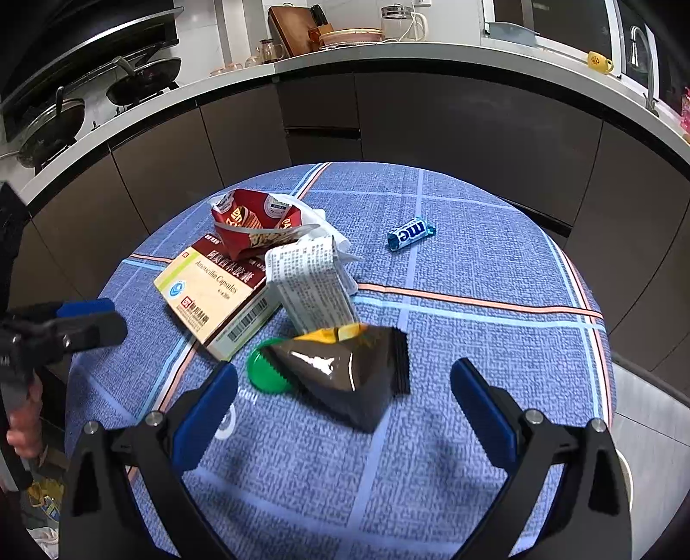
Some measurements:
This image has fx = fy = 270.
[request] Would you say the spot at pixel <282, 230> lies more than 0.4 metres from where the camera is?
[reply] No.
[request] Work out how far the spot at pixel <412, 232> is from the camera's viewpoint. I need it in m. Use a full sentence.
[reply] The spot at pixel <412, 232> appears at a camera distance of 0.225 metres.
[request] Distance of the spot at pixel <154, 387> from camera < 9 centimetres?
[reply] No.
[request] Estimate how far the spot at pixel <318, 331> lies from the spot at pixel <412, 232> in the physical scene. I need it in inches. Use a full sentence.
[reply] The distance of the spot at pixel <412, 232> from the spot at pixel <318, 331> is about 5.2 inches.
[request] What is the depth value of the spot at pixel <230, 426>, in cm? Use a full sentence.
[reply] The spot at pixel <230, 426> appears at a camera distance of 13.7 centimetres.
